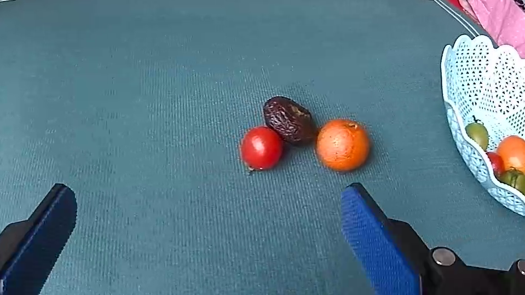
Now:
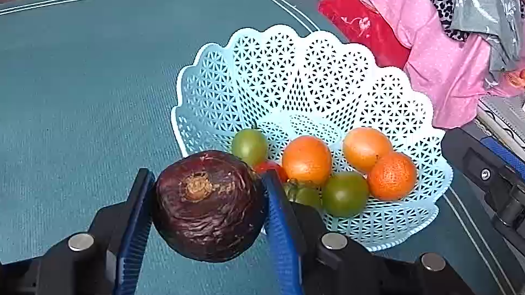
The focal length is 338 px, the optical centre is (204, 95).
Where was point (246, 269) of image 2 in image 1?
[478, 238]
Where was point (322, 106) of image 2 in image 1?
[503, 110]
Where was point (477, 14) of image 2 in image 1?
out of view
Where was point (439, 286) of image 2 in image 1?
on the gripper
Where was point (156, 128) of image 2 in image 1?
[397, 113]
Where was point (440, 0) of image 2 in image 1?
out of view
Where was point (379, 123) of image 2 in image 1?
out of view
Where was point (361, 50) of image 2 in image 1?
out of view
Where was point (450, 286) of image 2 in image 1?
on the gripper
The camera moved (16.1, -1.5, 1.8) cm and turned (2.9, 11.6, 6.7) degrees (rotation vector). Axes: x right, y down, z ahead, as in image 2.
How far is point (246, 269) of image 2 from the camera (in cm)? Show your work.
Same point in image 1: (478, 238)
Lens distortion: too large to triangulate
Depth by eye ≈ 20.1 cm
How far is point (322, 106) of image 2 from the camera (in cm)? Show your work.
Same point in image 1: (503, 110)
Lens distortion: too large to triangulate
Depth by eye ≈ 30.7 cm
